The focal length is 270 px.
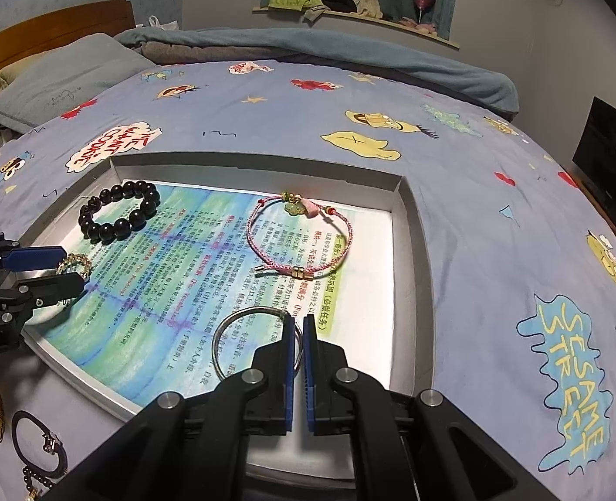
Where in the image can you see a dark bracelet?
(38, 444)

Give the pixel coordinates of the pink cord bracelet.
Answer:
(300, 239)

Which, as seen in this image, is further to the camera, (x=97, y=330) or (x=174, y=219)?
(x=174, y=219)

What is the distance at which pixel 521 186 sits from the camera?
30.8 centimetres

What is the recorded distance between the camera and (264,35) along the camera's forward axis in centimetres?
79.9

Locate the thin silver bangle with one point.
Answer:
(248, 344)

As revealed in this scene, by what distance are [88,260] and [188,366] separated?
0.129m

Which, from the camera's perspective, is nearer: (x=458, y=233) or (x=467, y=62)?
(x=458, y=233)

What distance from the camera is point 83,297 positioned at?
0.440ft

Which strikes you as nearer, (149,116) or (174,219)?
(174,219)

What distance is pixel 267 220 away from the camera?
0.644 feet

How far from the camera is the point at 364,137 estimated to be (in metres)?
0.335

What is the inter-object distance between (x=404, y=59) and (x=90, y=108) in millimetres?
1044

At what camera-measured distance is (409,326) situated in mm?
123

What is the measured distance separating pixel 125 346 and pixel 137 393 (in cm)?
3.0

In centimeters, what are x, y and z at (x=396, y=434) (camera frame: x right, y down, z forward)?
(2.2, 4.5, 5.2)

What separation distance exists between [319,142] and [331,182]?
0.132m

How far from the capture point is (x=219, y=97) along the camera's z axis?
0.458 metres

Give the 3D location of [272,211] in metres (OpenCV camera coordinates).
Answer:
(-0.027, -0.030, 0.204)

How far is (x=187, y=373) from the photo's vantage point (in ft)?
0.371
